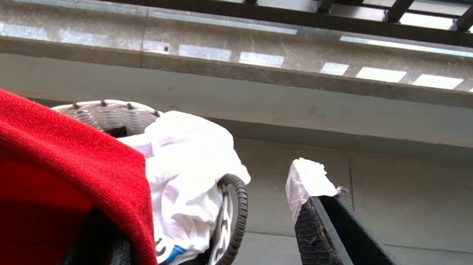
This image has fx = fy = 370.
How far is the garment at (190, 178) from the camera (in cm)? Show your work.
True size ≈ 18.4 cm
Opposite edges: (169, 111), (210, 239)
Size in the image = √((210 - 169)² + (239 - 111)²) = 134 px
Distance = focal length · true size / size in the image = 370 · 18.4 / 134 = 50.8 cm
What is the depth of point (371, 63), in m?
0.679
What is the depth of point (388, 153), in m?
0.917
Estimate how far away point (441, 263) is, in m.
0.825
